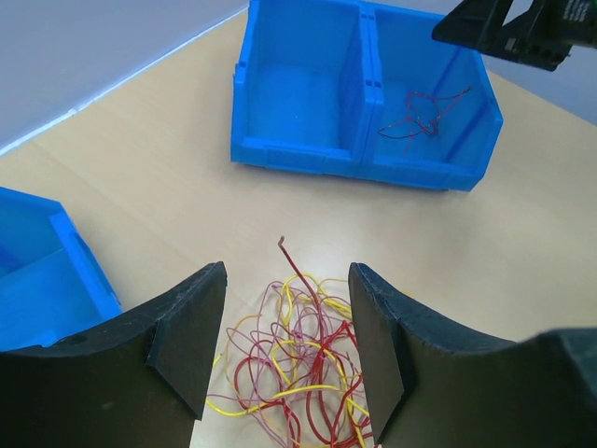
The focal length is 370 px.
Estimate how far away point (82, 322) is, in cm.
34.3
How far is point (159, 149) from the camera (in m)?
0.46
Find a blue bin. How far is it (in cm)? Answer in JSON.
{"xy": [303, 77], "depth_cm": 56.1}
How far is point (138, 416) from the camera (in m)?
0.07
